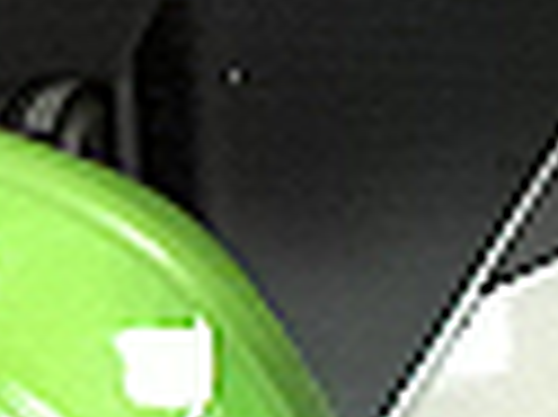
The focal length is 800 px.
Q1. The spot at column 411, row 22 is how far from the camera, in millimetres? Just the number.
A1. 408

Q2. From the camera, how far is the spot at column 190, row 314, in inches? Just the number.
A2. 6.1

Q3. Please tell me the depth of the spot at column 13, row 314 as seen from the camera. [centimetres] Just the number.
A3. 16.7

